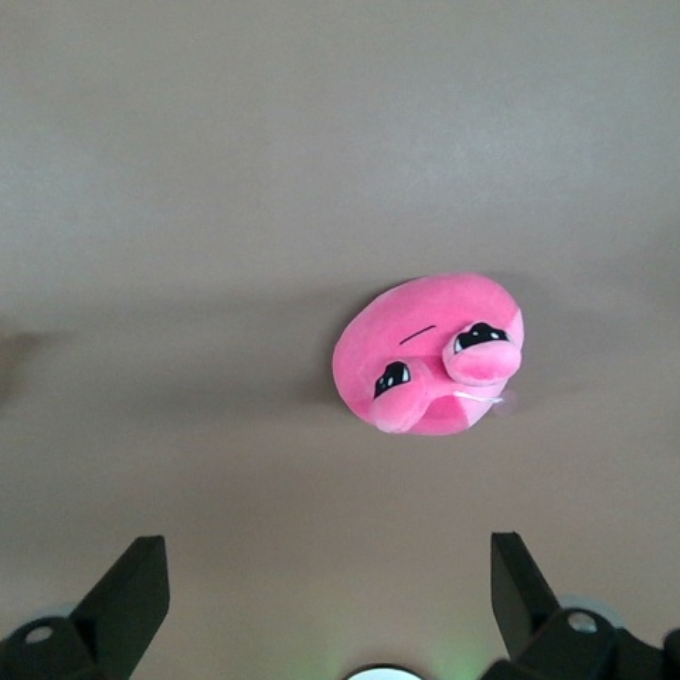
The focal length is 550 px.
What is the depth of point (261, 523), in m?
0.664
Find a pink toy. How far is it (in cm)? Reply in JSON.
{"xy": [427, 357], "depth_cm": 44.8}
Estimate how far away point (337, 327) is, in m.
0.605
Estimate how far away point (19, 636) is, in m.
0.101
